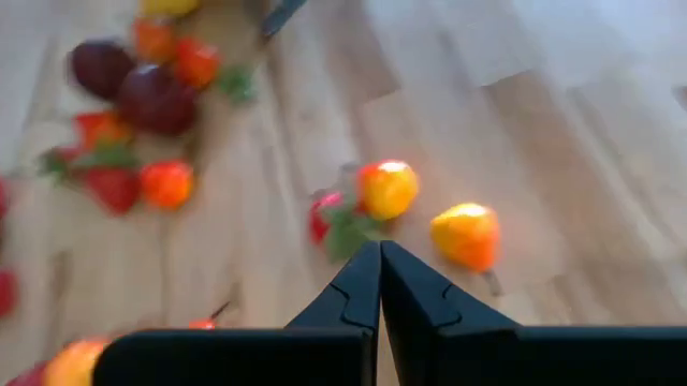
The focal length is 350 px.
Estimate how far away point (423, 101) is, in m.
0.220
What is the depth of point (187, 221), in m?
0.225
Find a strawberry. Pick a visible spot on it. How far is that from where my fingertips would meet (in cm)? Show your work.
Where the fingertips would meet: at (384, 253), depth ≈ 10.9 cm
Strawberry: at (113, 182), depth ≈ 22.2 cm
Ahead = object depth - fingertip depth = 22.2 - 10.9 = 11.3 cm
Right of the fingertips ≈ -16.3 cm
Down from the fingertips ≈ -2.6 cm
Straight-line distance = √(ahead² + right² + down²) = √(11.3² + (-16.3)² + (-2.6)²) = 20.0 cm
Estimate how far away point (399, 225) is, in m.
0.195
